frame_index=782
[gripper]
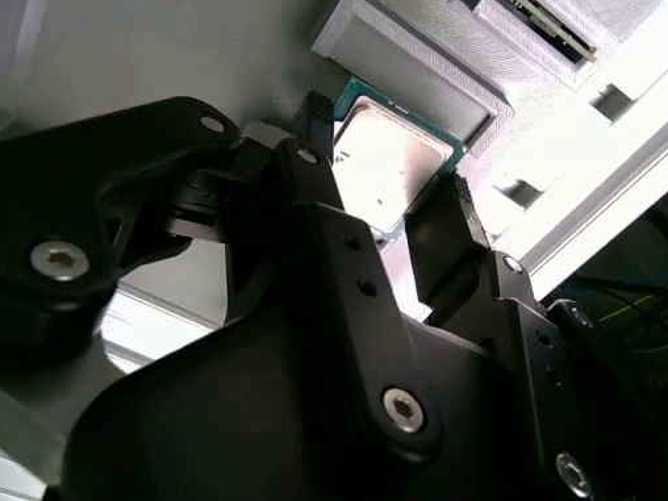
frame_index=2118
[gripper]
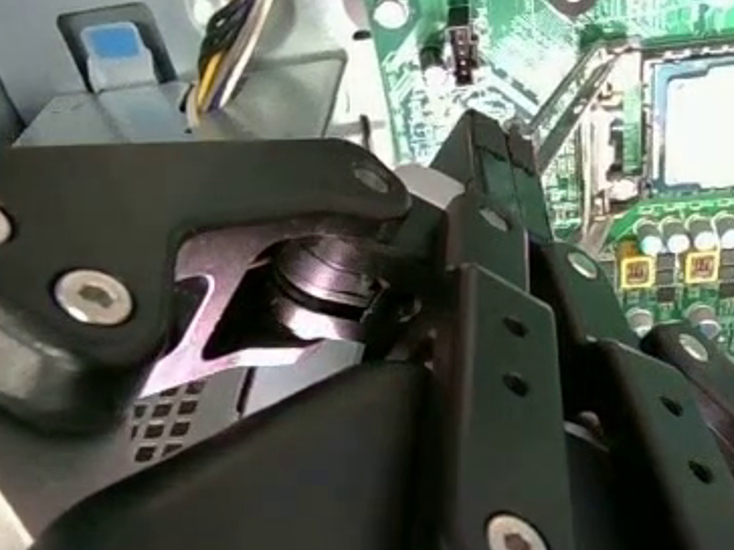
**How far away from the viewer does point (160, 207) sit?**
9.3 cm

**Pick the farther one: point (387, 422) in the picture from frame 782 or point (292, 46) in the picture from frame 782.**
point (292, 46) in the picture from frame 782

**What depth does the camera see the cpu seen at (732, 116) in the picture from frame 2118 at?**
19.9 cm

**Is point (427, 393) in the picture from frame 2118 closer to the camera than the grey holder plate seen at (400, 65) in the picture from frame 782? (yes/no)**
yes

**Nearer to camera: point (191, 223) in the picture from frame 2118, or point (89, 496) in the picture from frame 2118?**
point (89, 496) in the picture from frame 2118

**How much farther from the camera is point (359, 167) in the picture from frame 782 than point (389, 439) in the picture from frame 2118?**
6.9 cm

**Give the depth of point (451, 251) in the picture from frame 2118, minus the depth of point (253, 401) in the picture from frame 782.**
4.8 cm

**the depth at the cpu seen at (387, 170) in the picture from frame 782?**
15.2 cm

